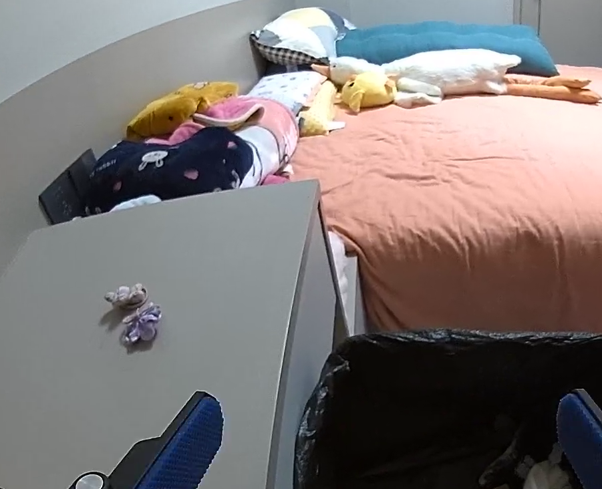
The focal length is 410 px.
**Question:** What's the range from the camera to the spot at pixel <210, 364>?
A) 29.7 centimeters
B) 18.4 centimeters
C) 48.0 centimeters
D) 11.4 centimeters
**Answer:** A)

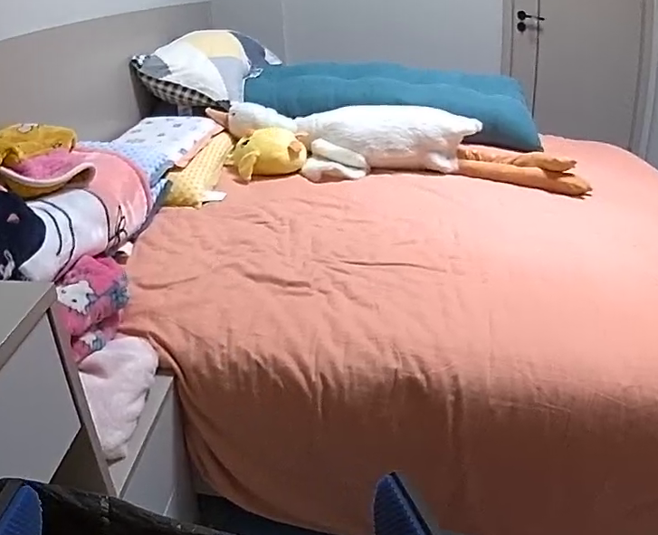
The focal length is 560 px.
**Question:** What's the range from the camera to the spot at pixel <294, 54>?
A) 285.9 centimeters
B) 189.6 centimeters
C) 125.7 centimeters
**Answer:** A)

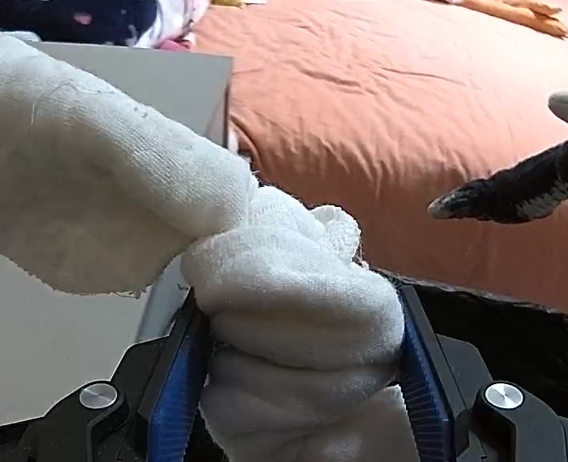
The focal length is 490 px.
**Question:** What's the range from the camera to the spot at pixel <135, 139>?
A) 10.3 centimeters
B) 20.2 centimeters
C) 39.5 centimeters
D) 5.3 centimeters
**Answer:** A)

